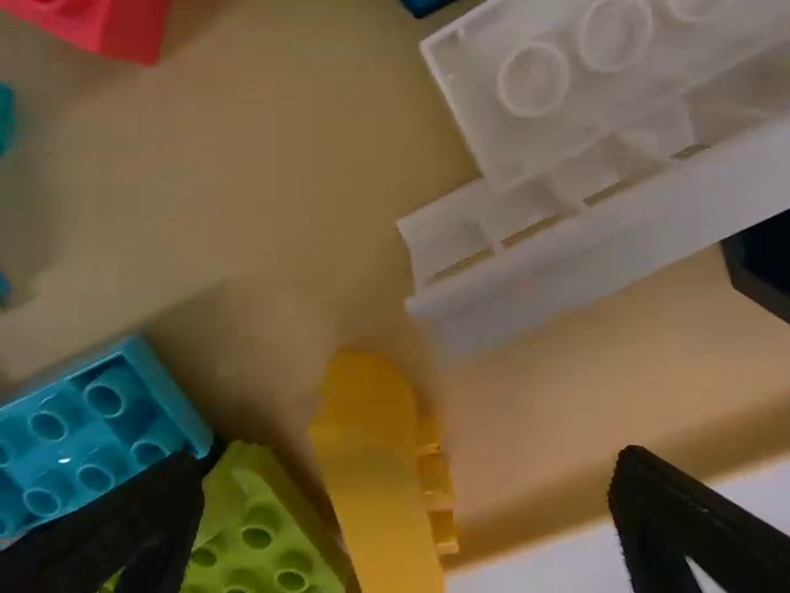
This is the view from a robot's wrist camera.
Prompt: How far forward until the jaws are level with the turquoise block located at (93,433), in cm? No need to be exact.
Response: 2 cm.

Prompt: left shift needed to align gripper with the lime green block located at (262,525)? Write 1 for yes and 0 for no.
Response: 1

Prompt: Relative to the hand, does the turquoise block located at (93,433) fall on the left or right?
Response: Left.

